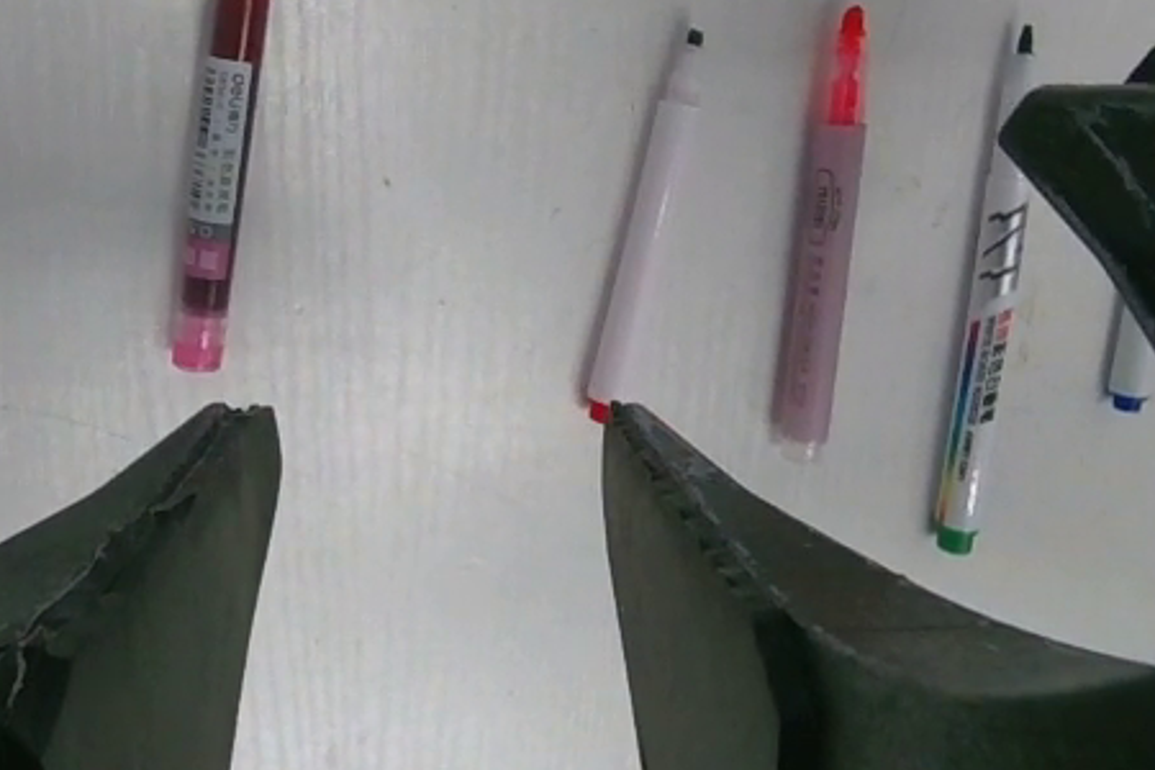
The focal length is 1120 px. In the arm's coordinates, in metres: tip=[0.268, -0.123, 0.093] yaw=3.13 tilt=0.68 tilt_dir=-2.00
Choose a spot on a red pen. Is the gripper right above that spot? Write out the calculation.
Red pen: pixel (227, 93)
Going straight down, the gripper lands at: (312, 262)
Offset right in the picture ≈ -0.016 m
Offset up in the picture ≈ 0.034 m
Picture right, in the arm's axes = (cos(yaw), sin(yaw)) = (cos(3.13), sin(3.13)) = (-1.000, 0.012)
Picture up, in the arm's axes = (-sin(yaw), cos(yaw)) = (-0.012, -1.000)
Move = offset right · picture right + offset up · picture up = -0.016 · (-1.000, 0.012) + 0.034 · (-0.012, -1.000) = (0.016, -0.034) m
Goal = tip + move = (0.268, -0.123) + (0.016, -0.034) = (0.284, -0.157) m
Distance to move = √(0.016² + (-0.034)²) = 0.038 m
Lined up (within 0.02 m)? 0.038 ≥ 0.02, so no
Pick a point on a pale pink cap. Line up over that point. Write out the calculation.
Pale pink cap: pixel (198, 329)
Going straight down, the gripper lands at: (312, 262)
Offset right in the picture ≈ -0.024 m
Offset up in the picture ≈ -0.010 m
Picture right, in the arm's axes = (cos(yaw), sin(yaw)) = (cos(3.13), sin(3.13)) = (-1.000, 0.012)
Picture up, in the arm's axes = (-sin(yaw), cos(yaw)) = (-0.012, -1.000)
Move = offset right · picture right + offset up · picture up = -0.024 · (-1.000, 0.012) + (-0.010) · (-0.012, -1.000) = (0.024, 0.010) m
Goal = tip + move = (0.268, -0.123) + (0.024, 0.010) = (0.292, -0.113) m
Distance to move = √(0.024² + 0.010²) = 0.026 m
Lined up before the move (within 0.02 m)? 0.026 ≥ 0.02, so no
